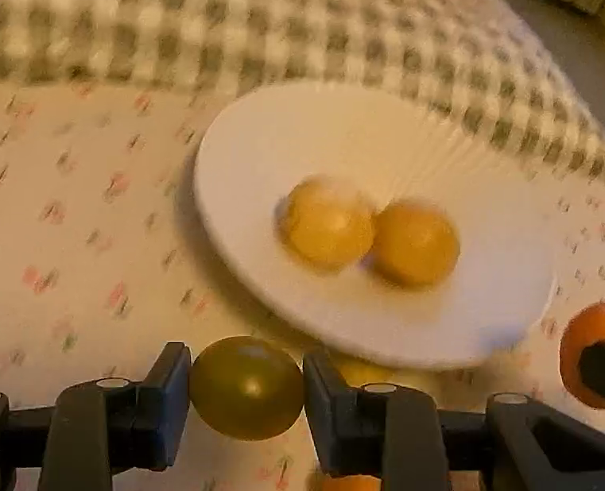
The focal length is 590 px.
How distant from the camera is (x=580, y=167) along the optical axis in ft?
1.638

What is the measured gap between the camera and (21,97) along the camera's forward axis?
0.348 m

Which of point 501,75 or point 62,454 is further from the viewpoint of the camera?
point 501,75

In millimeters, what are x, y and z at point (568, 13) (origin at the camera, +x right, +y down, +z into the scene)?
(1126, -939, 2150)

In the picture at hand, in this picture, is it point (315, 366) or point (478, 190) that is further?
point (478, 190)

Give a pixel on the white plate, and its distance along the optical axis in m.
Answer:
(264, 125), 0.348 m

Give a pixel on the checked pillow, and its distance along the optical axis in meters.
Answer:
[184, 14], 0.376 meters

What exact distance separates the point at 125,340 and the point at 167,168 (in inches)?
4.76

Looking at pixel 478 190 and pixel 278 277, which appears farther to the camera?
pixel 478 190

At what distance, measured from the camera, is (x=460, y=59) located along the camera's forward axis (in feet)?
1.469

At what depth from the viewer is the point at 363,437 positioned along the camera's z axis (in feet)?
0.342

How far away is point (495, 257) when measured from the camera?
1.111 ft

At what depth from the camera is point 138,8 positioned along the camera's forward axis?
364 millimetres

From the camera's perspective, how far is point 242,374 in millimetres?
145

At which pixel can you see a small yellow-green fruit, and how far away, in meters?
(248, 388), 0.144 meters

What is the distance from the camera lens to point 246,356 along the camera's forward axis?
5.83 inches

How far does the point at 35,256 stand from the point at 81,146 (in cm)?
8.6

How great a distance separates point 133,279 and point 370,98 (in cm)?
19.8

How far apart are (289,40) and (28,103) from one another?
0.185m

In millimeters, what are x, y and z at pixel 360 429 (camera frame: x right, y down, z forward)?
(11, 34, 106)
